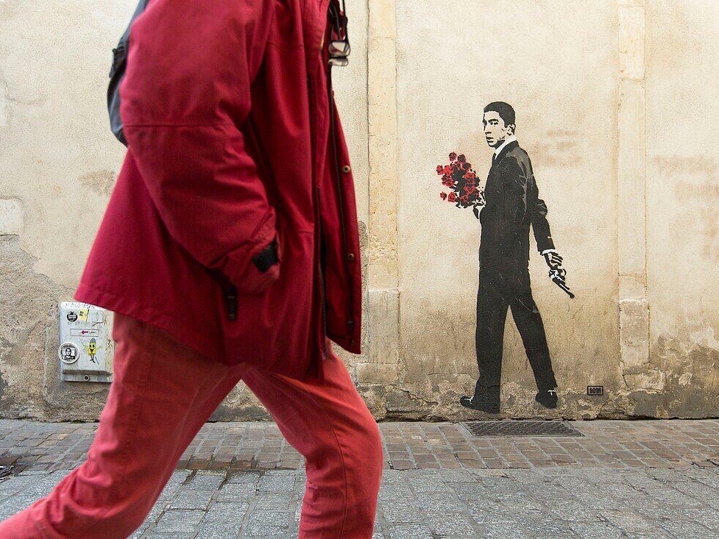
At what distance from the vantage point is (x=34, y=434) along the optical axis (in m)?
4.83

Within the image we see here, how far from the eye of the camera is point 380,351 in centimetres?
528

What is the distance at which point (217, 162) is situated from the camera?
4.93ft

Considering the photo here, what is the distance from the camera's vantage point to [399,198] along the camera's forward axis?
17.5ft

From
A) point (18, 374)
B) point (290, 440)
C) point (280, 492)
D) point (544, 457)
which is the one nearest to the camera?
point (290, 440)

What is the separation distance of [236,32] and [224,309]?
612mm

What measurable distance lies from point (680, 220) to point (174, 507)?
4210mm

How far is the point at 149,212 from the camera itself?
1.62 m

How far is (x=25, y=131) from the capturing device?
5.26m

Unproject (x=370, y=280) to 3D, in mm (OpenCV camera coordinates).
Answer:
(83, 83, 5328)

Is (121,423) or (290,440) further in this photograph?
(290,440)

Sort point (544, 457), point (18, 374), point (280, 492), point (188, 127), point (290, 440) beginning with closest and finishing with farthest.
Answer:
point (188, 127) < point (290, 440) < point (280, 492) < point (544, 457) < point (18, 374)

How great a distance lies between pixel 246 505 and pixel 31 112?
11.6 ft

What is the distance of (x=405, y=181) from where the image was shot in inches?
210

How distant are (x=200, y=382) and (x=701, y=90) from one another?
5.09 metres

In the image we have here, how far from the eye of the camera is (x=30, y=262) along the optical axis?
5.26m

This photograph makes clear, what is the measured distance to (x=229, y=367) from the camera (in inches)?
68.1

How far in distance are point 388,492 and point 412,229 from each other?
2.30 meters

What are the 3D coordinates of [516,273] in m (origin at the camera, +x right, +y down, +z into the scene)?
(1.20, 0.03, 5.36)

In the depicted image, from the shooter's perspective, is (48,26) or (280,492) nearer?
(280,492)

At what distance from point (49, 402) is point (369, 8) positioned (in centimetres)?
375

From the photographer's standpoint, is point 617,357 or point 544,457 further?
point 617,357

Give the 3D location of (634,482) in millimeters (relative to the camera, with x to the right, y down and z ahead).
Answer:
(1470, 1140, 3762)
